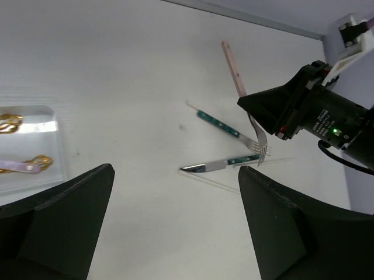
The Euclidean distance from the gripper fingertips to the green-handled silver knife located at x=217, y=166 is 34.2 cm.
